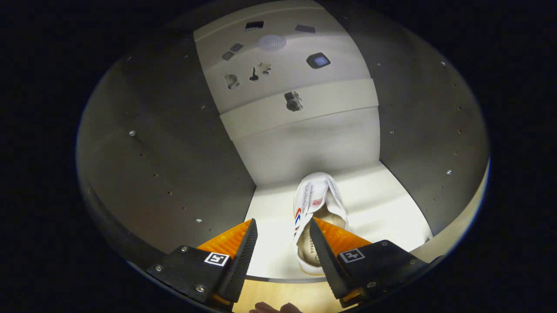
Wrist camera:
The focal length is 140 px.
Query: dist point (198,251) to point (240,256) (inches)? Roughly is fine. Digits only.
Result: 1
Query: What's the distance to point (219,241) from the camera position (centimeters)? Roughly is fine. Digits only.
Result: 9
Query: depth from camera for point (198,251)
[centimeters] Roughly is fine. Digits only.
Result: 6
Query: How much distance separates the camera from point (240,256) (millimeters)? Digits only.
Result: 73
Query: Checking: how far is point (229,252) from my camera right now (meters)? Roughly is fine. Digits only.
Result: 0.07
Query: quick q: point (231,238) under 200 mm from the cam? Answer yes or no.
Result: yes
